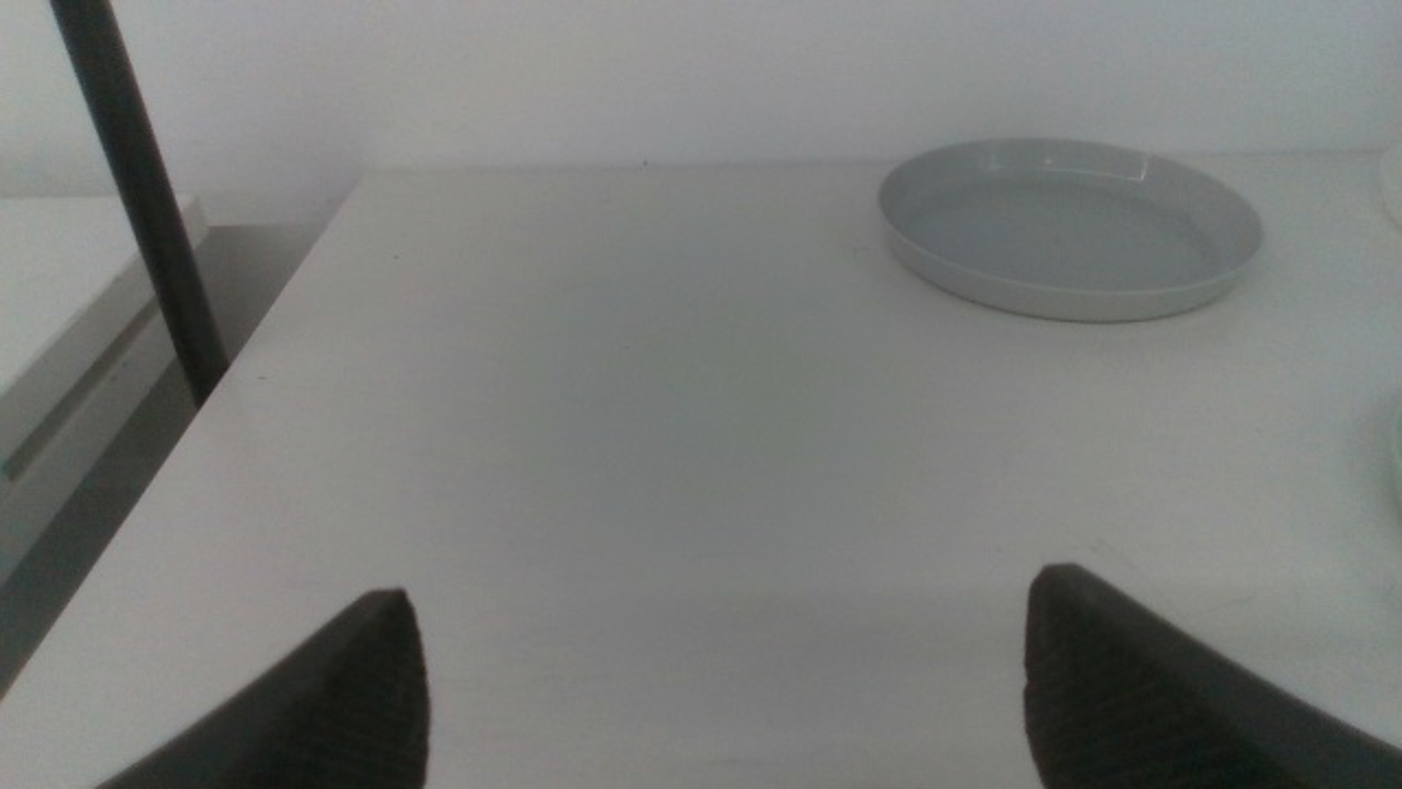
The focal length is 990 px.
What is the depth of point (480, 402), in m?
0.413
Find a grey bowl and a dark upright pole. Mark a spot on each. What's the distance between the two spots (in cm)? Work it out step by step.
Grey bowl: pixel (1070, 224), depth ≈ 54.1 cm
Dark upright pole: pixel (134, 198), depth ≈ 39.3 cm
Offset in the image plane ≈ 42.2 cm
Depth offset = 54.1 - 39.3 = 14.8 cm
Distance = √(offset in the image plane² + depth offset²) = √(42.2² + 14.8²) = 44.7 cm
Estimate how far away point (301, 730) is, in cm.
8.6
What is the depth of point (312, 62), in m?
0.587
